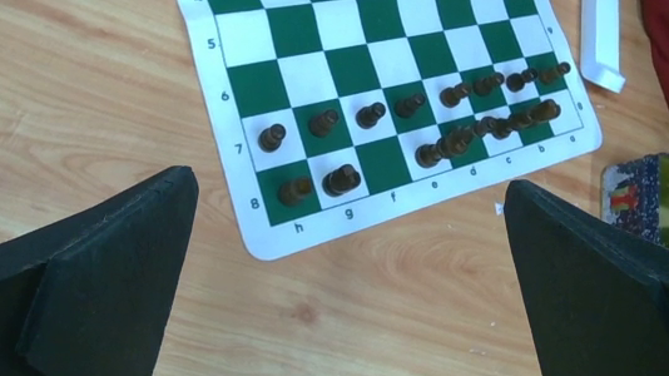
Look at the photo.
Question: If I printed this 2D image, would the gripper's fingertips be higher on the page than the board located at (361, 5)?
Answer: nope

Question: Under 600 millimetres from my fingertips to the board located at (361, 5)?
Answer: yep

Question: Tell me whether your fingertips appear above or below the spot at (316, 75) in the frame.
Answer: below

